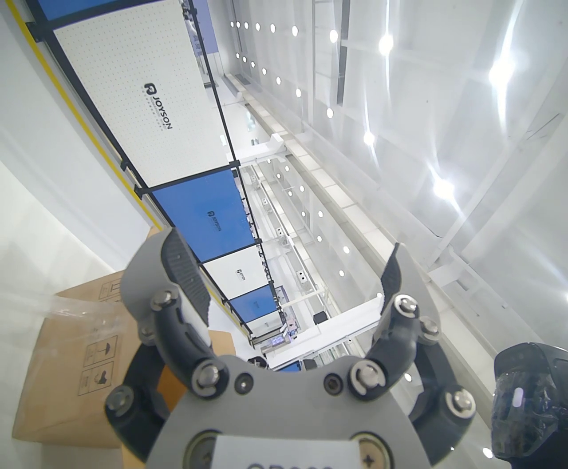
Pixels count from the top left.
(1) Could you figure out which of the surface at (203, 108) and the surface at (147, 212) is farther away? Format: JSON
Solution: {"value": "surface at (147, 212)"}
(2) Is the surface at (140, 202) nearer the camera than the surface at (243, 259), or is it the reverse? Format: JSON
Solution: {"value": "surface at (140, 202)"}
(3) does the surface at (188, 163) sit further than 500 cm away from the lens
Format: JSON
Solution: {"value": false}
